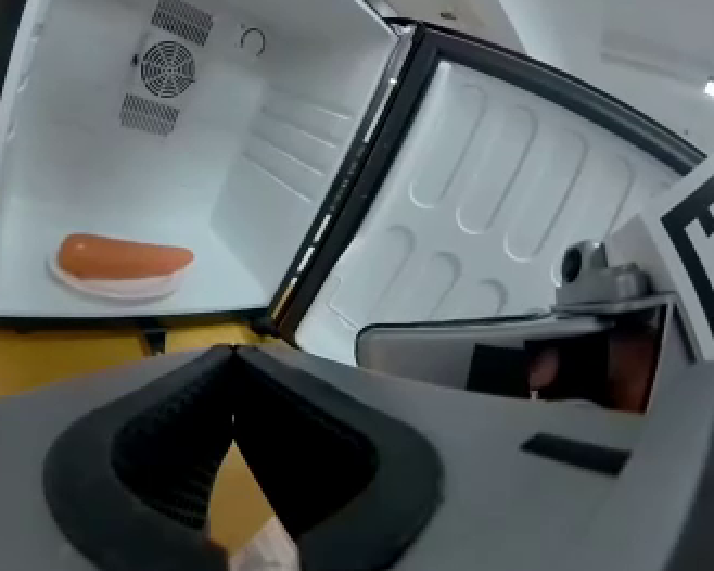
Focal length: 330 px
Out of pixel (129, 185) and pixel (72, 322), closest to the camera is pixel (72, 322).
The distance between the camera and pixel (233, 318) comes out to 441 millimeters.
The distance between the lens and pixel (435, 120) is 358 millimeters.
Along the camera's viewing axis, pixel (181, 309) is 359 millimeters out.
